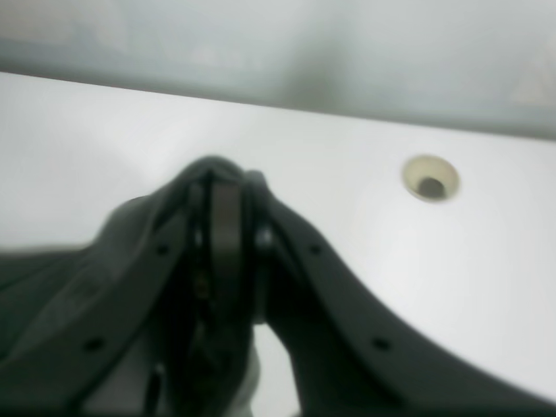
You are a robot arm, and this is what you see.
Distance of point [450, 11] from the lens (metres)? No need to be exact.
0.43 m
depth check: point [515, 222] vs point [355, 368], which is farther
point [515, 222]
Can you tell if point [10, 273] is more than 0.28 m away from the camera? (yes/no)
yes
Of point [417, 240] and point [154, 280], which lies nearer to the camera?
point [154, 280]
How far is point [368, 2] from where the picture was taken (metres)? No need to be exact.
0.43 m
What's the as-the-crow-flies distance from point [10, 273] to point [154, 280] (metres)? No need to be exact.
0.39 m
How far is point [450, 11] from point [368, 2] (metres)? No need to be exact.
0.09 m
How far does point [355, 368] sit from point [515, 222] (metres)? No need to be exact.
0.47 m
